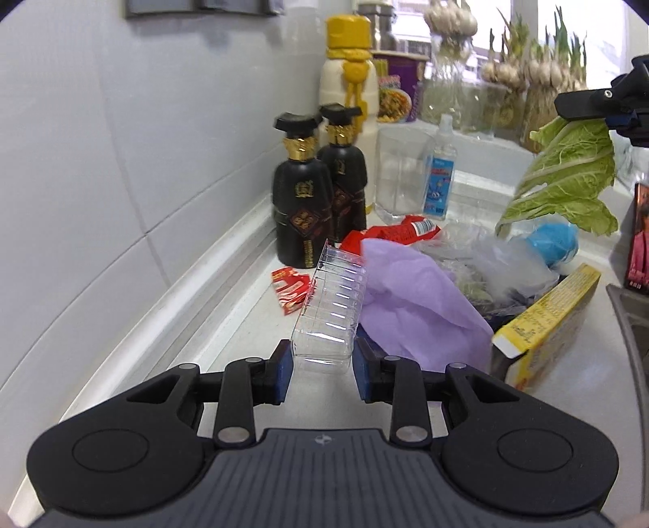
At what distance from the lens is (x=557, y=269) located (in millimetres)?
281

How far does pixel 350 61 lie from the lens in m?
0.235

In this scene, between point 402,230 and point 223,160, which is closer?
point 223,160

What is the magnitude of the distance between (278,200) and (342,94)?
0.453 ft

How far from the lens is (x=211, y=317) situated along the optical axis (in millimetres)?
236

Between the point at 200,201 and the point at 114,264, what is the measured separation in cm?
9.1

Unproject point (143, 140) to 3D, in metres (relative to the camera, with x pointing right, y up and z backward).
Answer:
(-0.125, 0.089, -0.138)

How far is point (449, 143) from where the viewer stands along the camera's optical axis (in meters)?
0.310

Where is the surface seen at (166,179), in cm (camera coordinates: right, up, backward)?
(-12.0, 7.0, -16.8)

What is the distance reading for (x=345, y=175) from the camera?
28.8cm

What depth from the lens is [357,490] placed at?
1.64 inches

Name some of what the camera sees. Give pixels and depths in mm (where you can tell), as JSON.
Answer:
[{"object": "glass", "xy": [400, 175]}, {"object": "yellow cap", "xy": [349, 32]}, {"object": "red snack packet", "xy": [390, 234]}, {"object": "small red wrapper", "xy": [289, 286], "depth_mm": 262}, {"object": "yellow box", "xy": [548, 315], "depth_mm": 143}, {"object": "clear ribbed plastic tray", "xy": [331, 311]}]

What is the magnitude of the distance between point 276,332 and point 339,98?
25.0 centimetres

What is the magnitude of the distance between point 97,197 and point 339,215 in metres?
0.246

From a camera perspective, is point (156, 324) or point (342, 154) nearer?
point (156, 324)

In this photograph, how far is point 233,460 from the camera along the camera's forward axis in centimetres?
4.8

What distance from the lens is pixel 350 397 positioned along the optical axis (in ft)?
0.638

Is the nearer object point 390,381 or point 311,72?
point 390,381
